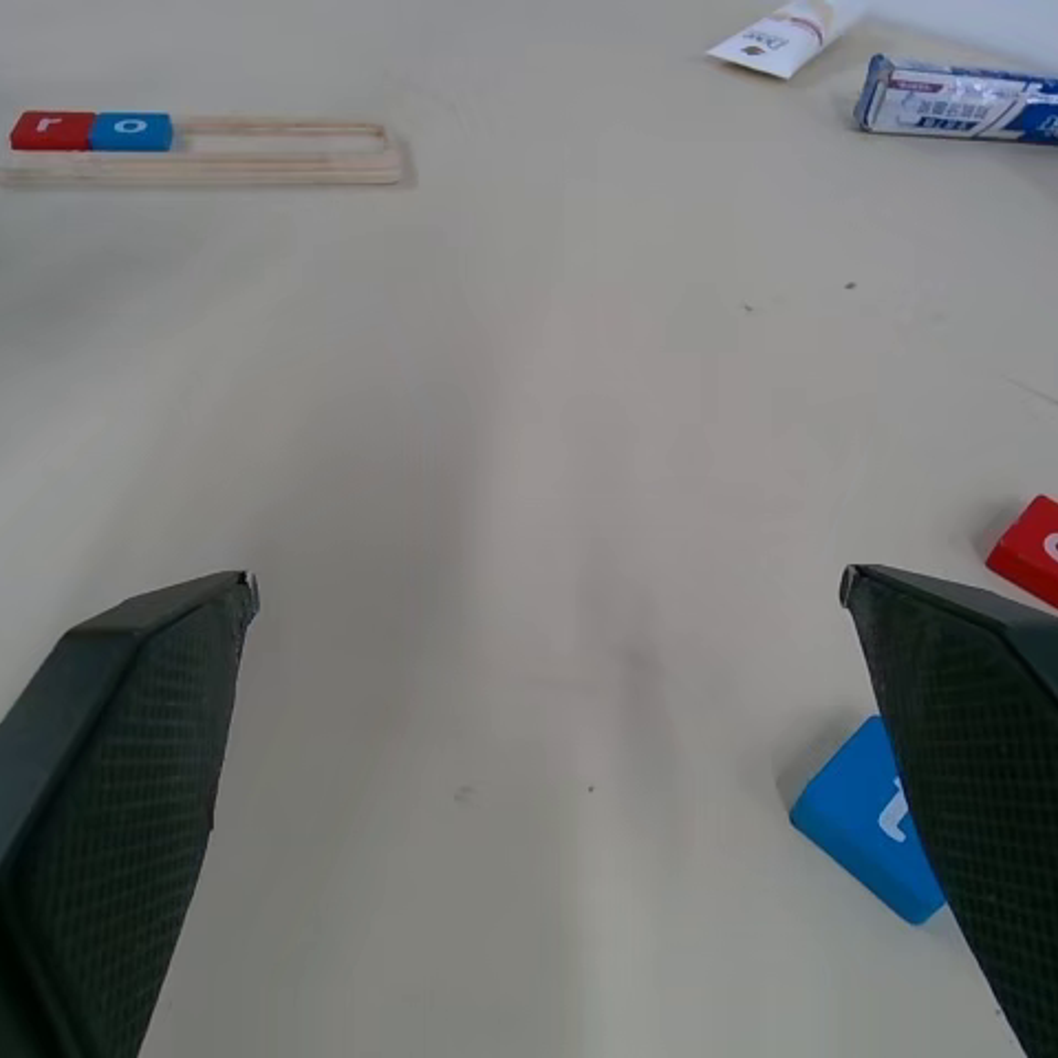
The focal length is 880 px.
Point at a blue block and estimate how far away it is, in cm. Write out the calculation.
Pixel: (115, 131)
Edge pixels: (91, 132), (173, 132)
Size in pixels = 173 − 91 = 82 px
Actual size ≈ 3.5 cm
Distance = focal length × actual size / size in pixels = 880 × 3.5 / 82 = 37.6 cm
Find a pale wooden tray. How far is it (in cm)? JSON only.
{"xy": [184, 166], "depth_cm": 36.9}
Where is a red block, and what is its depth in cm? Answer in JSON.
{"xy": [1056, 552], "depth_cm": 23.3}
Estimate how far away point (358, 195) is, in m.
0.368
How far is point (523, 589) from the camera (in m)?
0.224
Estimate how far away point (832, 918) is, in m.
0.169
